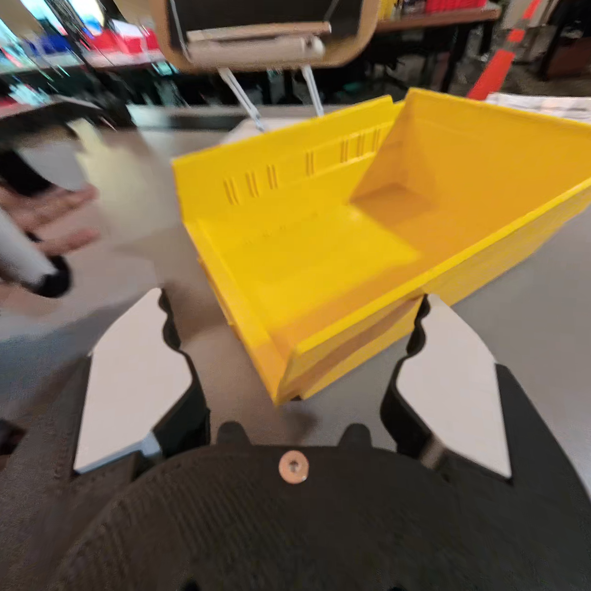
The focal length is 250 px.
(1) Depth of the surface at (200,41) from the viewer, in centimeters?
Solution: 36.2
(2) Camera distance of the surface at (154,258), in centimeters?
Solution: 29.2
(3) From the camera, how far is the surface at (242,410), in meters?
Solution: 0.176
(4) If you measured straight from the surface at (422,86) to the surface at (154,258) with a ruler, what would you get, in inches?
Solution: 163.4
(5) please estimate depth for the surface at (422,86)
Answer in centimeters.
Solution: 307.1
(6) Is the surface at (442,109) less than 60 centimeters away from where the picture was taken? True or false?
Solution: True
